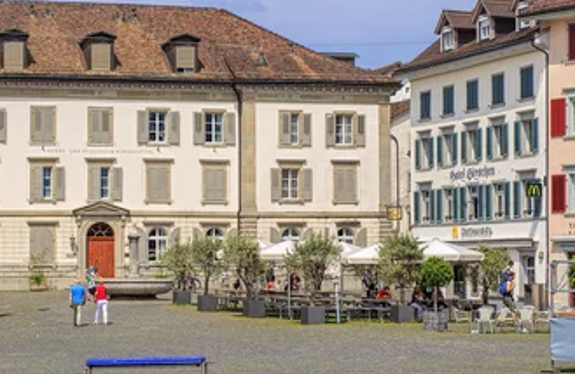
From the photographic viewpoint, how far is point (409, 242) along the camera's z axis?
148 feet

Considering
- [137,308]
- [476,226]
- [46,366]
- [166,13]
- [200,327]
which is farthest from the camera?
[166,13]

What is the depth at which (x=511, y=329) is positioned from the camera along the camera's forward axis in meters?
40.2

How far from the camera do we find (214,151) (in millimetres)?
73955

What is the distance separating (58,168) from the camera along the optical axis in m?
72.0

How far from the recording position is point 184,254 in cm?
5718

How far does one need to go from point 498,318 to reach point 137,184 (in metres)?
34.7

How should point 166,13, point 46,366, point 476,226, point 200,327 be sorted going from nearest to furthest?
1. point 46,366
2. point 200,327
3. point 476,226
4. point 166,13

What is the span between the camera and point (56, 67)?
7246cm

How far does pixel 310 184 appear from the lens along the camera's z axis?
7460 centimetres

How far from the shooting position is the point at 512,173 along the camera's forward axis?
61715 millimetres

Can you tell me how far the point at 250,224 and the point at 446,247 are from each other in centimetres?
2665

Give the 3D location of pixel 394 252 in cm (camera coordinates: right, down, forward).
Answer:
(294, 181, 4497)

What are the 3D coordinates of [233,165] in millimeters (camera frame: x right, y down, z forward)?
(-2466, -994, 73970)

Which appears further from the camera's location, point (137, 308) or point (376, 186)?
point (376, 186)

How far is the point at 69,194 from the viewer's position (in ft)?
237

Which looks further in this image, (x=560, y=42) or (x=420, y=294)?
(x=560, y=42)

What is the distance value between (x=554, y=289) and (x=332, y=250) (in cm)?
2040

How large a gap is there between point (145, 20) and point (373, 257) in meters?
31.6

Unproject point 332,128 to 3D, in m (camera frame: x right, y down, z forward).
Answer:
(2.09, -2.70, 74.94)

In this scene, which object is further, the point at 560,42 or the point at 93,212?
the point at 93,212

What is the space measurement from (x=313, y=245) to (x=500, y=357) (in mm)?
17975

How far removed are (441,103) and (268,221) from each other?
10775 millimetres
